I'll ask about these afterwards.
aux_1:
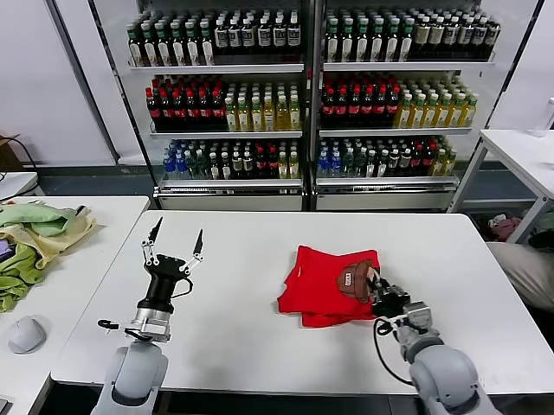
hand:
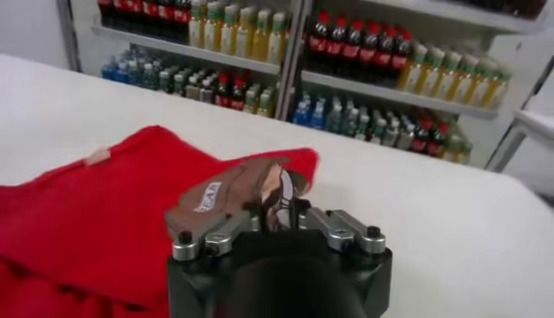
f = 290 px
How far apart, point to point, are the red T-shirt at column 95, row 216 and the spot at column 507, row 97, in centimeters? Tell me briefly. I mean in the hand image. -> Just about 164.6 cm.
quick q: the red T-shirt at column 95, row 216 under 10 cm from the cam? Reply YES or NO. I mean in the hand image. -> NO
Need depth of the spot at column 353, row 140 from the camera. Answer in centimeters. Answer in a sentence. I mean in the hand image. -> Its depth is about 51.8 cm.
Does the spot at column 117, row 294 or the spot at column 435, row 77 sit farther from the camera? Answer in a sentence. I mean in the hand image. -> I think the spot at column 435, row 77.
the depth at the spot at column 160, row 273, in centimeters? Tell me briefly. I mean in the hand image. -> Depth: 23.0 cm.
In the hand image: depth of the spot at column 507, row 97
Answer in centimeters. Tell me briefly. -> Approximately 131.4 cm.
